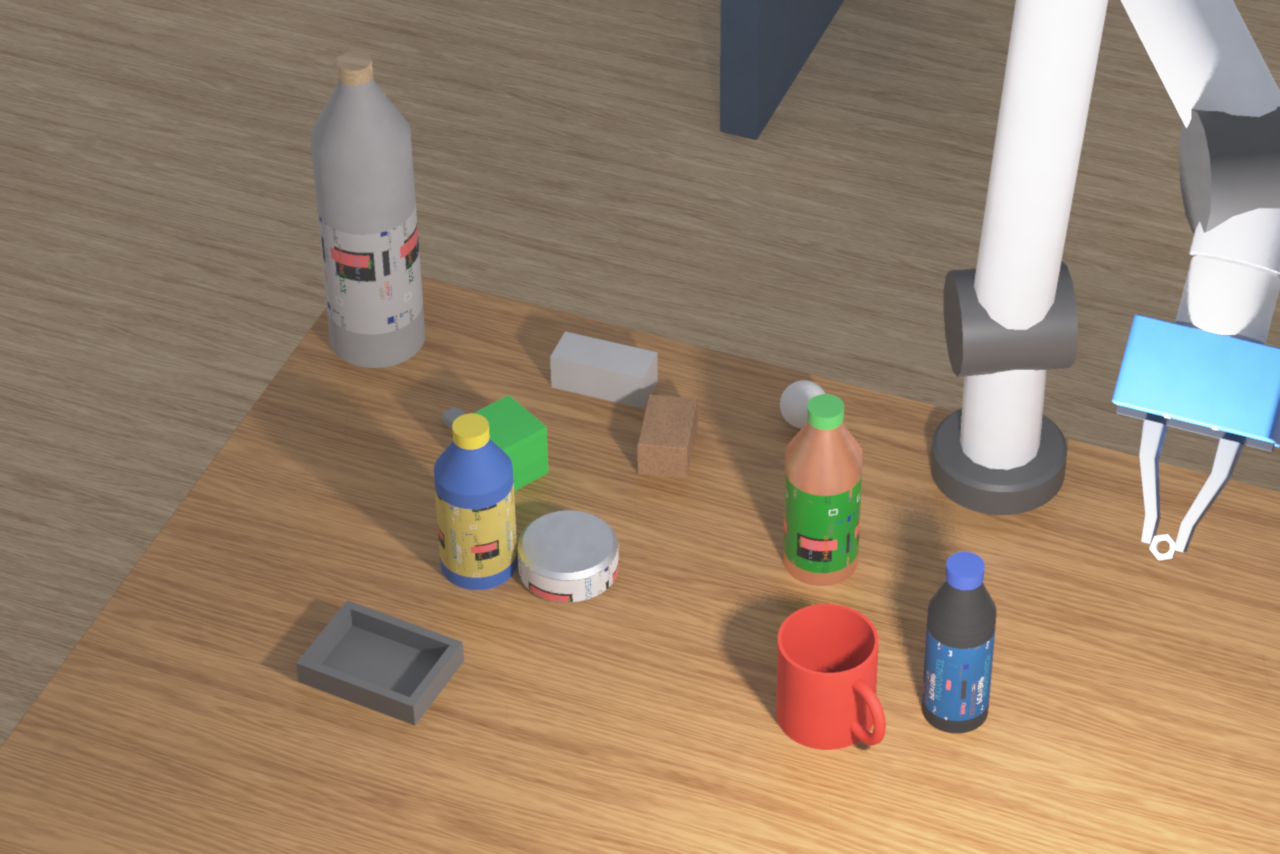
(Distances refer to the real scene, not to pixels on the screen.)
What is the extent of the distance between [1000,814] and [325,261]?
0.810m

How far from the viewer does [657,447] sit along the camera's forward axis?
289.3 centimetres

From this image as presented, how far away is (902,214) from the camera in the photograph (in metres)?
4.294

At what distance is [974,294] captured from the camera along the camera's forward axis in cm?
275.7

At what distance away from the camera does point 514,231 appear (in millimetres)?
4277

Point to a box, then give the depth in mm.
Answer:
[667, 436], 2901 mm

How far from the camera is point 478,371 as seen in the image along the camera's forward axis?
3.025 metres

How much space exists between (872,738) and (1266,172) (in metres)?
0.611

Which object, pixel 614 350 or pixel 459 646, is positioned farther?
pixel 614 350

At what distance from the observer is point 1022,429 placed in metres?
2.840

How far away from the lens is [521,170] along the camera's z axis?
14.349 feet

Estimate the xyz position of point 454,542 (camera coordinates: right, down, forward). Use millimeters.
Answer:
(-156, 97, 2782)

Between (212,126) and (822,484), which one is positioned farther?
(212,126)

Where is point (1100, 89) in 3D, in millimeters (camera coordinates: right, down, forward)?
(624, -457, 4493)

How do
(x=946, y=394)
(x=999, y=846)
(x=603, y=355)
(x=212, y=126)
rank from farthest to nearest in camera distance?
1. (x=212, y=126)
2. (x=946, y=394)
3. (x=603, y=355)
4. (x=999, y=846)

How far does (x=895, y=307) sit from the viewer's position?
415.3 cm

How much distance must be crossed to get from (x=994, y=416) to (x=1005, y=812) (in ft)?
1.236

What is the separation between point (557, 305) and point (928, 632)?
1.598 meters
